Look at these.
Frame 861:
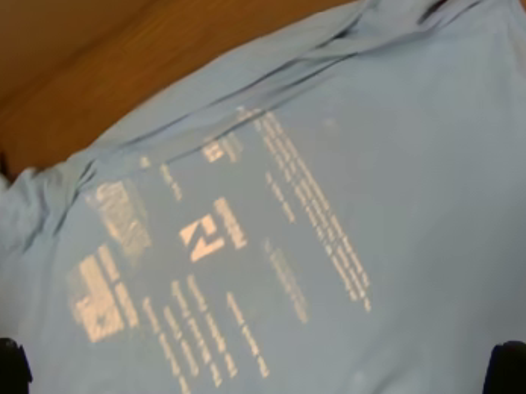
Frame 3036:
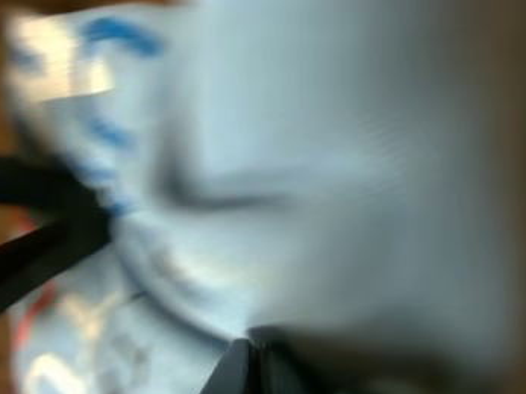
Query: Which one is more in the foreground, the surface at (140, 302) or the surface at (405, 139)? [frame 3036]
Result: the surface at (405, 139)
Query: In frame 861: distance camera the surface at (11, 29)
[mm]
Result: 520 mm
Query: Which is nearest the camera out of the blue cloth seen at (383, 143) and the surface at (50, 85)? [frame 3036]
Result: the blue cloth seen at (383, 143)
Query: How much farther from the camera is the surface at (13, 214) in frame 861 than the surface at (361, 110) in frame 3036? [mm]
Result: 519 mm
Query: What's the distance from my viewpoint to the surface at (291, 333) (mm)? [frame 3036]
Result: 99 mm
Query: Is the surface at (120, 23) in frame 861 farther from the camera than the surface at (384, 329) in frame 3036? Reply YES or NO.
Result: YES
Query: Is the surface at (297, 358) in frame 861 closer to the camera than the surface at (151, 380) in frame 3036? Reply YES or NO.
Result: NO
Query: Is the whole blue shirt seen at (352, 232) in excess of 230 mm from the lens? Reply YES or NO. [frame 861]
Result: YES
